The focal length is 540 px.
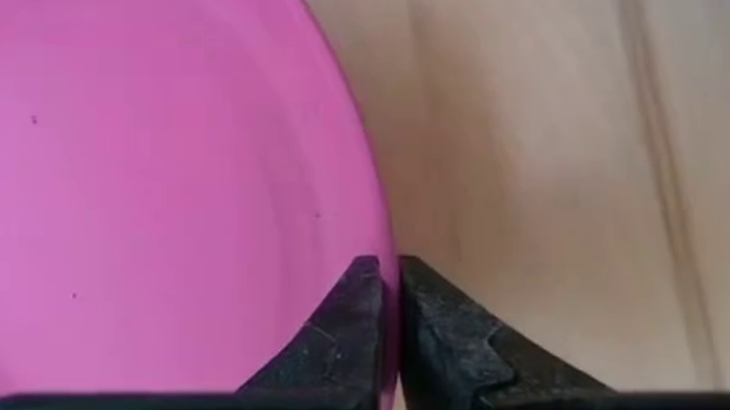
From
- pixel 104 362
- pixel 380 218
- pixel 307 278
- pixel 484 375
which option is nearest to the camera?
pixel 484 375

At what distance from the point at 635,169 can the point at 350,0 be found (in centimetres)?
8.3

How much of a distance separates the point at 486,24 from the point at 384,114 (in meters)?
0.034

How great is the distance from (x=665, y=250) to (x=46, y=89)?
156mm

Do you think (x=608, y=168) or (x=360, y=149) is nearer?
(x=360, y=149)

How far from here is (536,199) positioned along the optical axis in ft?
0.429

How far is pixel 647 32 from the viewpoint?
117mm

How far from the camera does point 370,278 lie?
0.305ft

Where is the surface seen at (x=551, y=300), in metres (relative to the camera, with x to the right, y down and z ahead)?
(0.045, 0.023, 0.132)

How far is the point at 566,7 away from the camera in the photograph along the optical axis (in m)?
0.123

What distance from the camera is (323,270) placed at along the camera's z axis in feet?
0.392

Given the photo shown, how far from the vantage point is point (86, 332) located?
151mm

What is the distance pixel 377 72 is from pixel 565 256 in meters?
0.066

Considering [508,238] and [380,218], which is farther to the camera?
[508,238]

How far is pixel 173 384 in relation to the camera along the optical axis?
14.3cm

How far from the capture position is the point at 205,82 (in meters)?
0.123

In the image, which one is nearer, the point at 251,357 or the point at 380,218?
the point at 380,218

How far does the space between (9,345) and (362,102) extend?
0.129 metres

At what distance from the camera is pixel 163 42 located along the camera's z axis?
124 mm

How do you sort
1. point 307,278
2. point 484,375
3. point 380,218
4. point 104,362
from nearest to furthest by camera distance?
point 484,375 → point 380,218 → point 307,278 → point 104,362

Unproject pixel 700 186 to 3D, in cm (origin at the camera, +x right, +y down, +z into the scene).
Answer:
(7.0, -0.4, 11.6)

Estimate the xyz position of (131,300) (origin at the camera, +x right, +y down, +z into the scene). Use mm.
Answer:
(-63, 26, 144)

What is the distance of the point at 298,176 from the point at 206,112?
28mm
